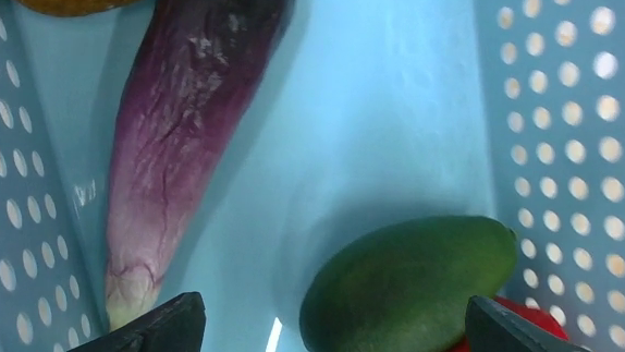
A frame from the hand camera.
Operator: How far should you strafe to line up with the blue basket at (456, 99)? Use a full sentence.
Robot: The arm's lateral step to align the jaws with the blue basket is 6.0 centimeters to the right.
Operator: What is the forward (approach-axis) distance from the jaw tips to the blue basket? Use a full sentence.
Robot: The along-axis distance from the fingertips to the blue basket works out to 11.8 centimeters.
